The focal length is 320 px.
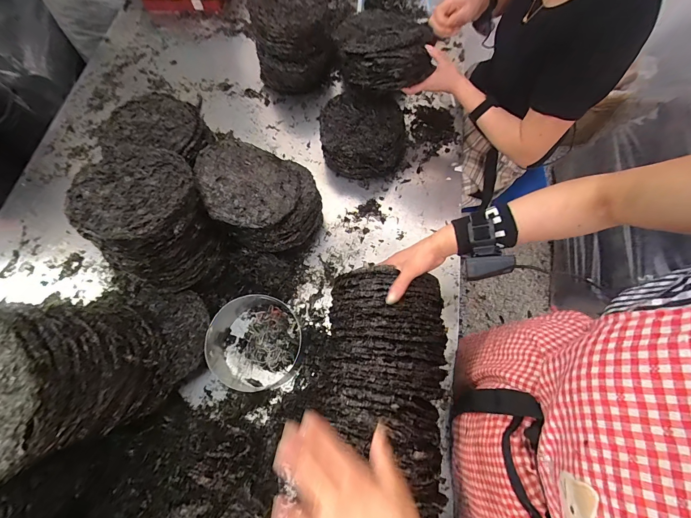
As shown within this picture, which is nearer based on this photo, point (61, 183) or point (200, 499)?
point (200, 499)

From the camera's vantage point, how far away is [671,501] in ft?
0.57

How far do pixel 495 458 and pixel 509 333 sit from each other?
0.589 ft

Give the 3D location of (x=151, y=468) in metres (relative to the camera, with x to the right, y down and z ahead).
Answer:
(-0.364, 0.393, 0.599)

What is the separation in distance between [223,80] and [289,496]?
1.09 m

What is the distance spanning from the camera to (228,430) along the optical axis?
62.3 cm

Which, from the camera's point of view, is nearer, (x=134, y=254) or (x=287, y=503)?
(x=287, y=503)

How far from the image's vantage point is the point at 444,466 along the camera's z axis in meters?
0.60

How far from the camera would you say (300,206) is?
661 millimetres

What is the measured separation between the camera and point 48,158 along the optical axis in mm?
898

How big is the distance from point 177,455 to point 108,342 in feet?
0.93

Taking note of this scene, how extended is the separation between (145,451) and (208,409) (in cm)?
12.7

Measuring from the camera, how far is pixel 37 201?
85.4cm

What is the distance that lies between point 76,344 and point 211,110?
30.06 inches

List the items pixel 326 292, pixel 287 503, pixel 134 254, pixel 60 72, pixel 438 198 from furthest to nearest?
pixel 60 72
pixel 438 198
pixel 326 292
pixel 134 254
pixel 287 503

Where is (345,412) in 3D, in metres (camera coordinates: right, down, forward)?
(0.000, 0.217, 0.450)

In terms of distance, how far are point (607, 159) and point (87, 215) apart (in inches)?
79.46

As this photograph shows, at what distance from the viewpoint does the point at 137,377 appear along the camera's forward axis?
0.53 m

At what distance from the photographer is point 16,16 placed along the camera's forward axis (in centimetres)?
129.8

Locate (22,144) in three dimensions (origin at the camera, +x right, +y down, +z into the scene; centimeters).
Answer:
(-99.4, -35.3, 98.0)

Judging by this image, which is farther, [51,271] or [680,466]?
[51,271]

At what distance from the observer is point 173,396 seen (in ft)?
2.17

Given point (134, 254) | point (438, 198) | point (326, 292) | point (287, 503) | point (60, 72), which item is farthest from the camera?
point (60, 72)
